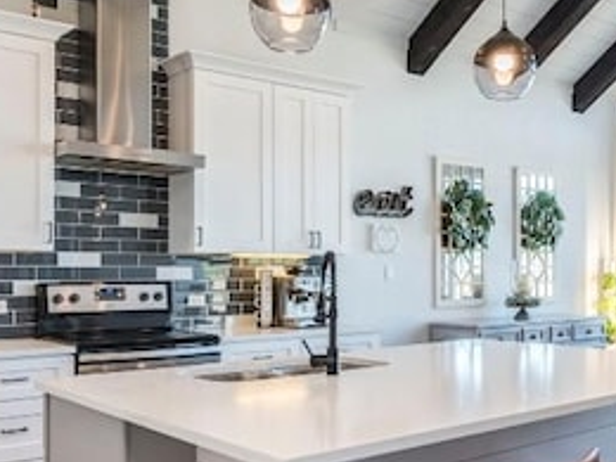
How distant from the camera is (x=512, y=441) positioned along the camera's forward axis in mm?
2440

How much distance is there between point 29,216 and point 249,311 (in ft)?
5.21

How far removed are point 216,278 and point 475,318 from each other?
2335 millimetres

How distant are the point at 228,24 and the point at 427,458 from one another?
144 inches

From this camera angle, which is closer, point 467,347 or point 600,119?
point 467,347

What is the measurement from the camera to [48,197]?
419 cm

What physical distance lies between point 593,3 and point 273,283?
338 cm

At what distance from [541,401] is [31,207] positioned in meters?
2.93

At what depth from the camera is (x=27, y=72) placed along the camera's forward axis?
163 inches

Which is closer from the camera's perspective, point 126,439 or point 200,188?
point 126,439

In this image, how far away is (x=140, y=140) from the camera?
4430 millimetres

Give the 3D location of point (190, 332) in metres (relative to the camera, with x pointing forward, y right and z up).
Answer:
(4.45, -0.63, -0.57)

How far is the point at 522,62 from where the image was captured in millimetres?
2981

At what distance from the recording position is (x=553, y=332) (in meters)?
6.00

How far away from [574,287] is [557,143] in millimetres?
1363

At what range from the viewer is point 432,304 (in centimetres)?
620

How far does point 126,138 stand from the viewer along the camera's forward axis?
14.5 feet

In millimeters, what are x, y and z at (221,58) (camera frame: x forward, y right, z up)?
(4672, -480, 989)

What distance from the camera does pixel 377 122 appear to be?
6.01m

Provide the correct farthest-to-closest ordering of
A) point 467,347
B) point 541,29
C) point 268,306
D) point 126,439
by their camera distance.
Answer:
point 541,29 → point 268,306 → point 467,347 → point 126,439

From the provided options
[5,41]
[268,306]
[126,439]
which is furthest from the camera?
[268,306]

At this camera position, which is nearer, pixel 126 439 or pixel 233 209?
pixel 126 439

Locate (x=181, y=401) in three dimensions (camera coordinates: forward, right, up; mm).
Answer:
(2133, -330, -456)
